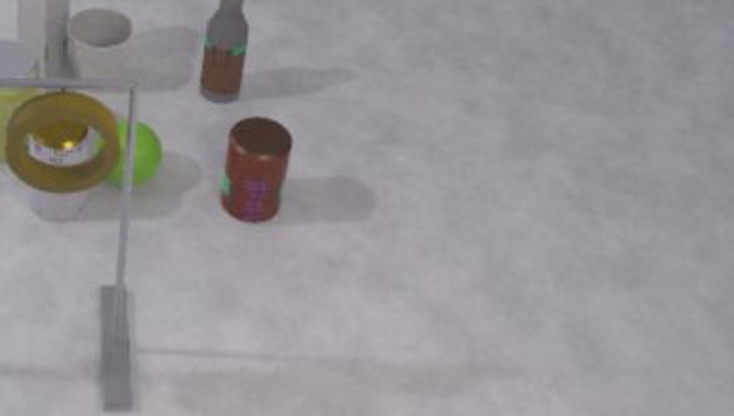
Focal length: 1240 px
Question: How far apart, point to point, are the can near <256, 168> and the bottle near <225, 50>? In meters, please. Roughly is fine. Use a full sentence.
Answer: The Euclidean distance from the can near <256, 168> to the bottle near <225, 50> measures 0.2 meters.

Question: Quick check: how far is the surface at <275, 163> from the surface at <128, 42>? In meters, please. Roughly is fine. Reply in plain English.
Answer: Straight-line distance, the surface at <275, 163> to the surface at <128, 42>: 0.3 meters.

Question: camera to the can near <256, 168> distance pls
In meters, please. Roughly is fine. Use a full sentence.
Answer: In camera coordinates, the can near <256, 168> has a depth of 1.4 meters.

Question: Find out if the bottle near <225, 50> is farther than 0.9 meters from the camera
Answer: yes

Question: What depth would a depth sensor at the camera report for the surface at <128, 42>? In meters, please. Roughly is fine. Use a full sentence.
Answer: The distance from the camera to the surface at <128, 42> comes out to 1.5 meters.

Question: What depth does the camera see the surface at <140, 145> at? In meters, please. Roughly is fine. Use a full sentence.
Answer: The distance from the camera to the surface at <140, 145> comes out to 1.4 meters.

